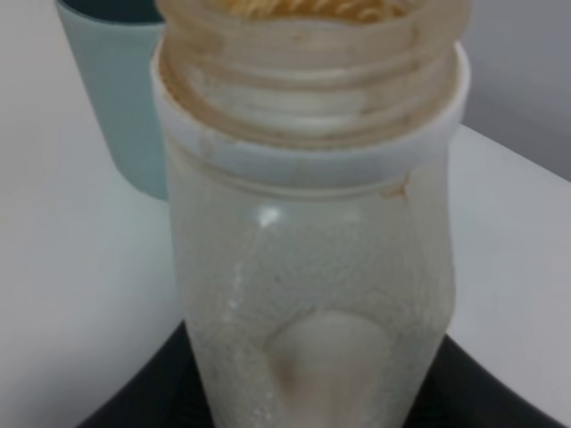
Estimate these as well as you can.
(1) How far back from the point at (x=117, y=82) is the point at (x=86, y=154) along the optical axis, in cm?
Solution: The gap is 7.4 cm.
(2) how much farther is the point at (x=83, y=256) compared to the point at (x=20, y=399)
Answer in cm.
Solution: Looks like 4.0 cm.
(3) What depth would a depth sensor at the camera report for the point at (x=70, y=304), in cm?
Solution: Roughly 22.2 cm from the viewpoint.
(4) What distance is the point at (x=547, y=316) from the camera at, in cm?
Solution: Somewhere near 22.2 cm.
(5) Not the pixel distance, the real one: how far is the point at (x=547, y=316) from the point at (x=70, y=304), in cm?
Solution: roughly 19.5 cm
(6) Where along the depth axis is the point at (x=528, y=357), counting from the camera, in cm?
Solution: Close to 21.0 cm.
